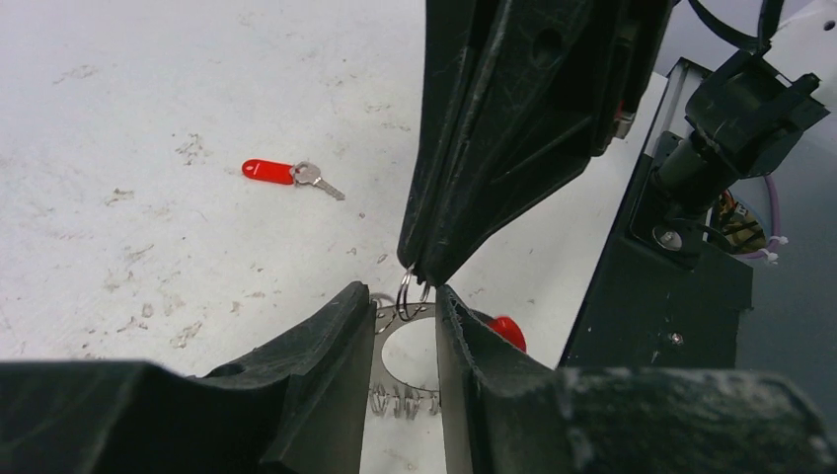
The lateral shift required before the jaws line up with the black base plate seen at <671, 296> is 23 centimetres right.
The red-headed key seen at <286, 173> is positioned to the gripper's left.
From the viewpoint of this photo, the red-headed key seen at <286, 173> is 37 centimetres away.
